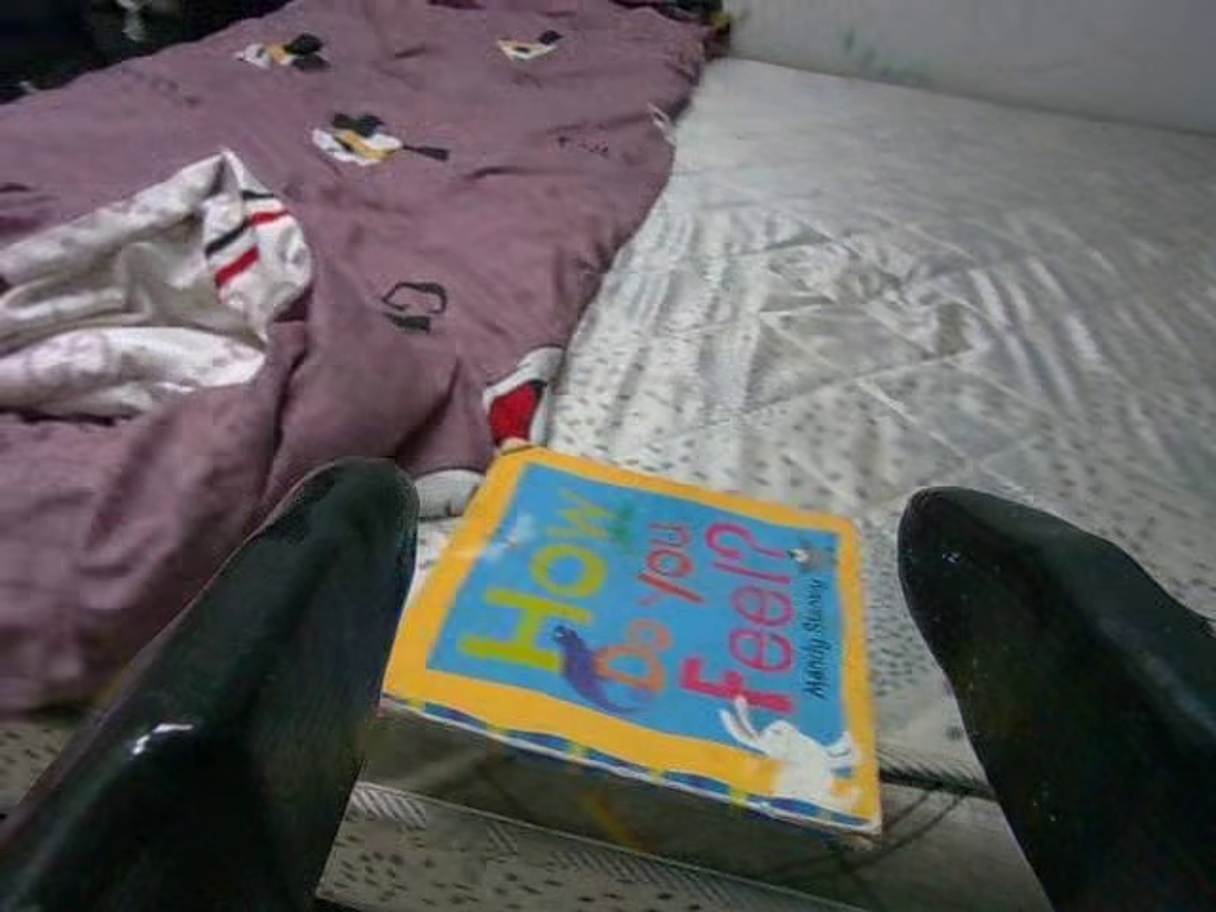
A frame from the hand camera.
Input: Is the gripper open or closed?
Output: The gripper is open, with its two fingers spread wide apart.
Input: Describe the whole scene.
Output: Two dark gripper fingers reach in from the bottom of the view towards a pale mattress with small dark specks. A purple cloth with printed patches covers the left side, with a bunched white cloth with red and black stripes on it. A plain, light-coloured wall is visible at the top right.
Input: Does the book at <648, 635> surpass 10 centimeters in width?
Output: Yes
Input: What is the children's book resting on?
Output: The book is lying on the edge of a pale, speckled mattress.
